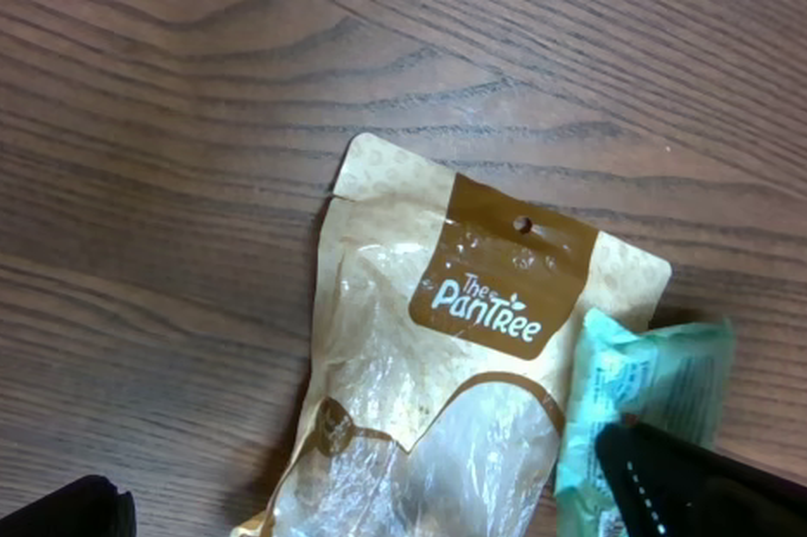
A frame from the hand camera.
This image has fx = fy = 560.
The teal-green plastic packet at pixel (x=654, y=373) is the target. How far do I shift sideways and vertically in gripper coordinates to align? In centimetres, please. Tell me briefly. Go 11.1 cm right and 5.5 cm down.
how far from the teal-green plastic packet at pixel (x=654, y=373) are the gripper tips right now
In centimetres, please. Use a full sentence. From the fingertips, the distance to the teal-green plastic packet at pixel (x=654, y=373) comes to 18.0 cm.
